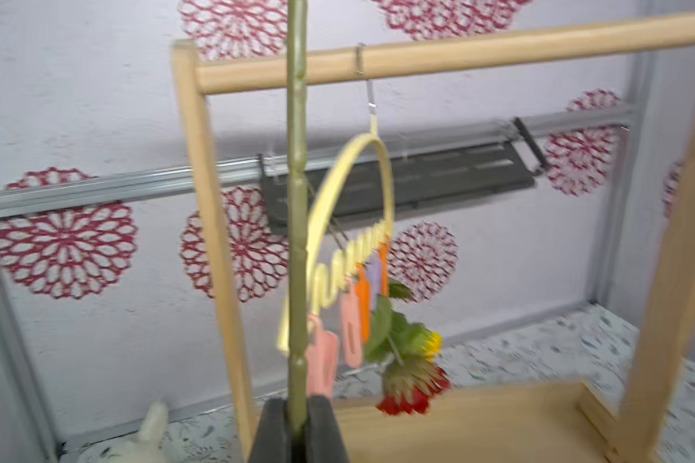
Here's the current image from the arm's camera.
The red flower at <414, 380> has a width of 3.0 inches.
